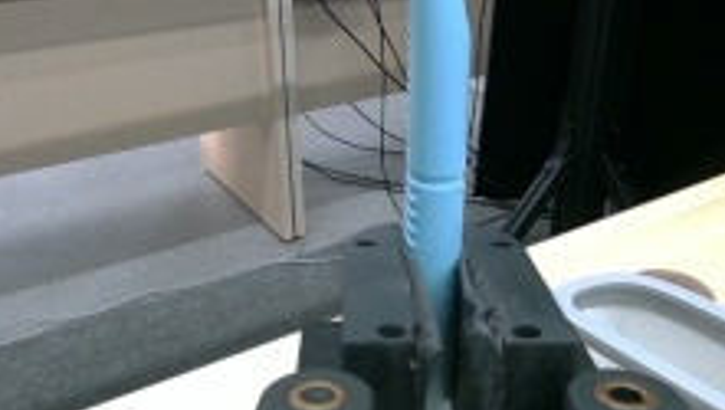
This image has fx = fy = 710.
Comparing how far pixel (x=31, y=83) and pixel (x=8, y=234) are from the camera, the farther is pixel (x=8, y=234).
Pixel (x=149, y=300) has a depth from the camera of 1.66 meters.
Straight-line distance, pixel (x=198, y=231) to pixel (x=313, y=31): 0.66 meters.
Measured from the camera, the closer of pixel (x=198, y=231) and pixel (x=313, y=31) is pixel (x=313, y=31).
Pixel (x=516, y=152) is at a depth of 1.52 meters.
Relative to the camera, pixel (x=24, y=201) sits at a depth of 2.15 meters.
